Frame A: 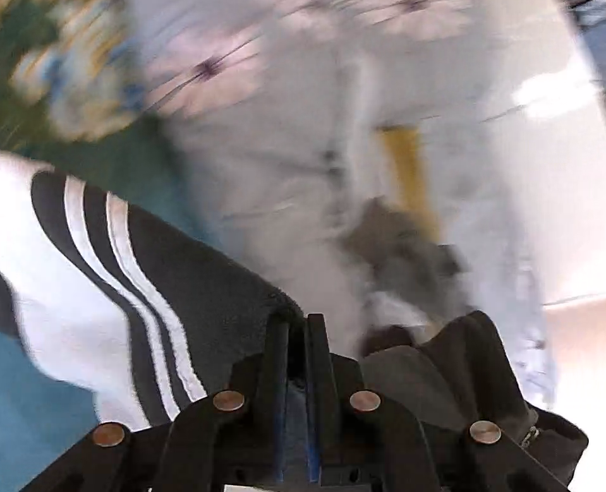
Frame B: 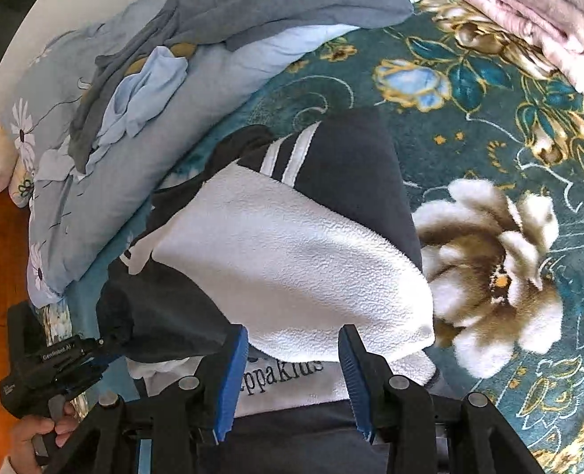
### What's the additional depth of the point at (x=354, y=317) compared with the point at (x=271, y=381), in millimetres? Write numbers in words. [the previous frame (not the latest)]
Four hundred sixty millimetres.

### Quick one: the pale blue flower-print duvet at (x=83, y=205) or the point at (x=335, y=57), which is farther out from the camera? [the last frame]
The pale blue flower-print duvet at (x=83, y=205).

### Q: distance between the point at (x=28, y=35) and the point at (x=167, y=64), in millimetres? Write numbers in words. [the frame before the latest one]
One hundred eighty-seven millimetres.

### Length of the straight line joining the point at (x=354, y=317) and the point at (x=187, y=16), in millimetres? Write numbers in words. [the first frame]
Four hundred eighty-eight millimetres.

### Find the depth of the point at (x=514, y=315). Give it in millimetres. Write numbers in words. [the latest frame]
One hundred forty-six millimetres.

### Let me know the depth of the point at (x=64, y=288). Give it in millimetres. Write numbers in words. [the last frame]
Four hundred sixty-two millimetres.

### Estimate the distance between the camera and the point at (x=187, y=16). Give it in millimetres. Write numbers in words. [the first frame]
Four hundred fifty-three millimetres.

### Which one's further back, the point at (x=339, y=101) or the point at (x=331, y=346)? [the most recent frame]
The point at (x=339, y=101).

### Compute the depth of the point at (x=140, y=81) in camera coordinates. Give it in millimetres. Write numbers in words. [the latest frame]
Three hundred six millimetres.

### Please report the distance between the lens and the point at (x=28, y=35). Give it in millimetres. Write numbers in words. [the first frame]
Three hundred seventeen millimetres.

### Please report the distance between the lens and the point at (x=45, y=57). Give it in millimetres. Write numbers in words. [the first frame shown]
Three hundred thirty-three millimetres.

